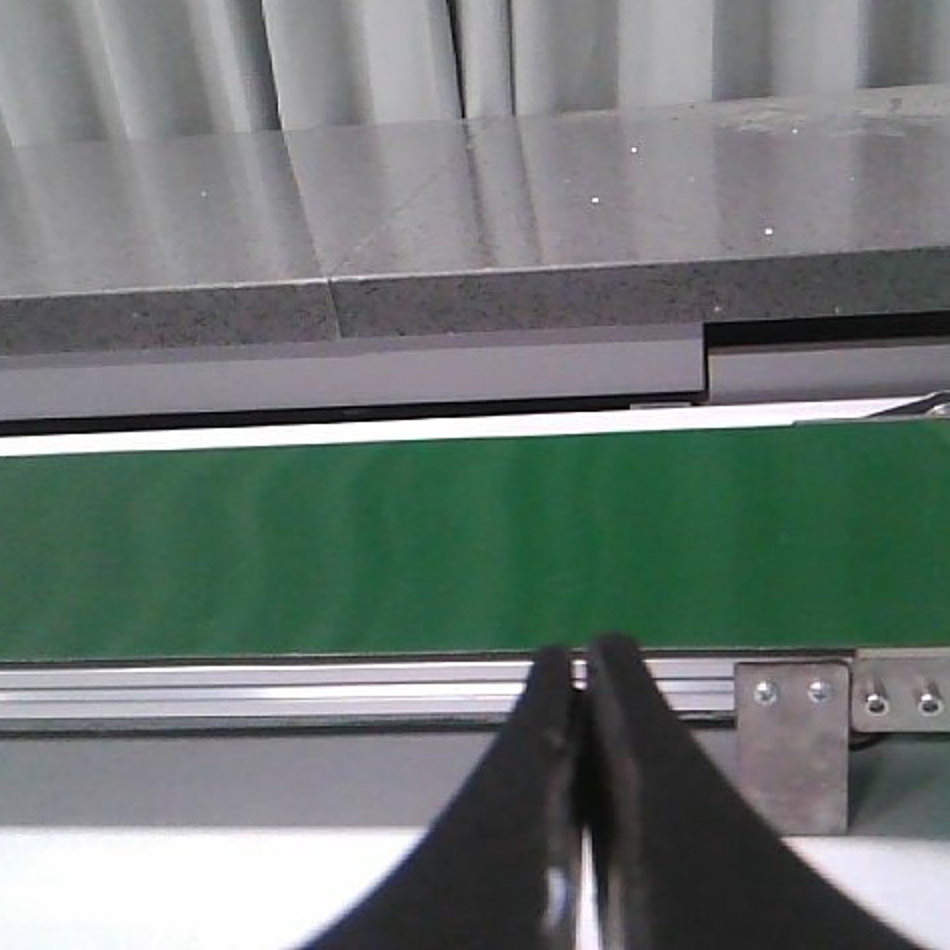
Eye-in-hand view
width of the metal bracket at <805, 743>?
30 mm.
